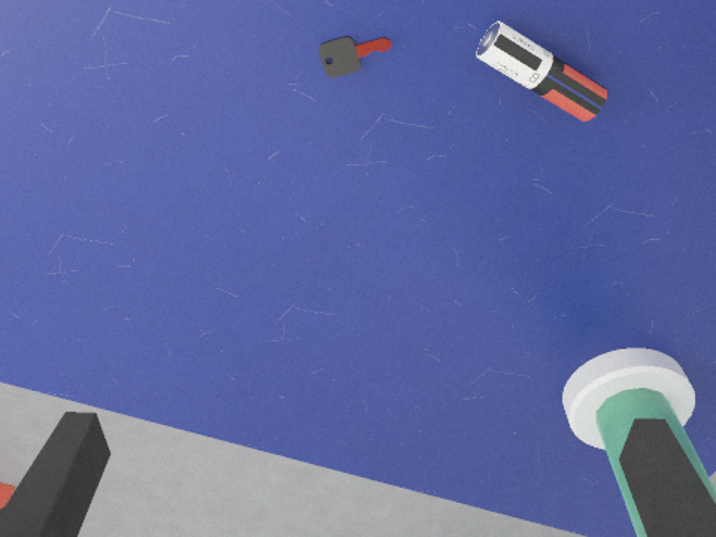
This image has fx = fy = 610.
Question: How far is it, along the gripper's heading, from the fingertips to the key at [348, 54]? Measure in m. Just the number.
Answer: 0.239

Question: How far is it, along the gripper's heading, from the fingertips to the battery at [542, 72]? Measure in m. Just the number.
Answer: 0.222

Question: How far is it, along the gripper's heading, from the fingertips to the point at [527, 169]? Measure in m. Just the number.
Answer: 0.240

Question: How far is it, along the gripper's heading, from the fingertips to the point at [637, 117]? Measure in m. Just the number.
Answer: 0.242

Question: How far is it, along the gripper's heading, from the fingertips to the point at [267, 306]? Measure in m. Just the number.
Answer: 0.235

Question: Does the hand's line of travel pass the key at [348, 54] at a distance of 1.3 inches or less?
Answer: Yes.

